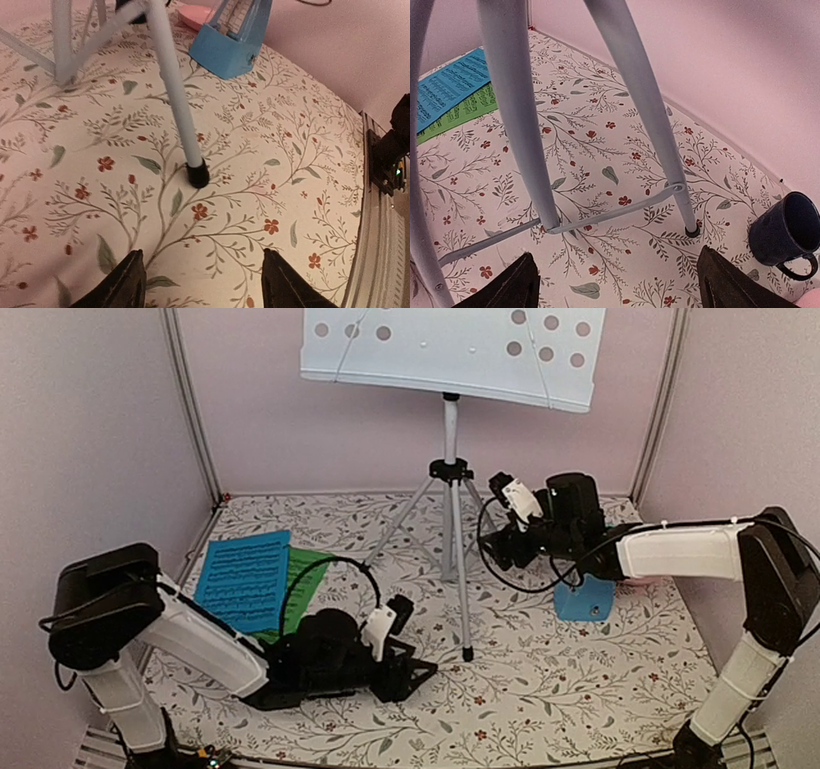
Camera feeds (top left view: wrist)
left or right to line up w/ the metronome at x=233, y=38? Confirmed: right.
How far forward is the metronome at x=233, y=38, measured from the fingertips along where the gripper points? 0.29 m or so.
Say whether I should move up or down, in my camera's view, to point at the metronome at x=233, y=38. That's a move up.
